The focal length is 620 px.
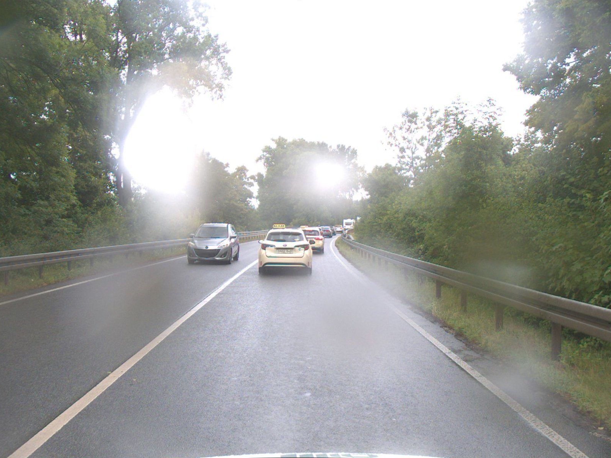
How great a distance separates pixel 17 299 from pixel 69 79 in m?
9.47

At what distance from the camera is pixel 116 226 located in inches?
1240

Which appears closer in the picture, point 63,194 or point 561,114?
point 561,114

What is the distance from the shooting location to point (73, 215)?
28.0 meters

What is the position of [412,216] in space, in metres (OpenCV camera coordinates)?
(4.04, -0.45, 23.36)

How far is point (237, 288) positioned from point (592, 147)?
8.88 metres

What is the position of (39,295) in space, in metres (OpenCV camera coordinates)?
(-5.87, 1.39, 13.50)

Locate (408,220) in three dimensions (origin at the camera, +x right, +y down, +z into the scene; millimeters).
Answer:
(3833, -305, 23073)

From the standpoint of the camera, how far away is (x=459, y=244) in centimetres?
1715

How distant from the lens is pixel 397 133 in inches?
1903

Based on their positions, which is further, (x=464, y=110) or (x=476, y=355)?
(x=464, y=110)

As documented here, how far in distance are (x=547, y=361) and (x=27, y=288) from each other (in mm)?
11852

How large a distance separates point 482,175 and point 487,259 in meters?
4.76

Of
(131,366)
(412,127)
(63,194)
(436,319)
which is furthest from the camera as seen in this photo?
(412,127)

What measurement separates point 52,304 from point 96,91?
10492 millimetres

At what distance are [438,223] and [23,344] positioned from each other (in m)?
13.2

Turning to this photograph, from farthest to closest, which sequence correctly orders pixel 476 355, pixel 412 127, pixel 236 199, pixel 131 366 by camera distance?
1. pixel 236 199
2. pixel 412 127
3. pixel 476 355
4. pixel 131 366

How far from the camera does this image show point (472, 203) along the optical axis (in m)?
17.6

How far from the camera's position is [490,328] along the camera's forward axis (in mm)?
9299

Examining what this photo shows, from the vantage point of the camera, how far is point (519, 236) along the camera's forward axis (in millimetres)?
10490

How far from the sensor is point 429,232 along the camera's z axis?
19.1 meters

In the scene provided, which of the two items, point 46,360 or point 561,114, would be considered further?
point 561,114

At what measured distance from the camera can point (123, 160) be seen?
5632cm
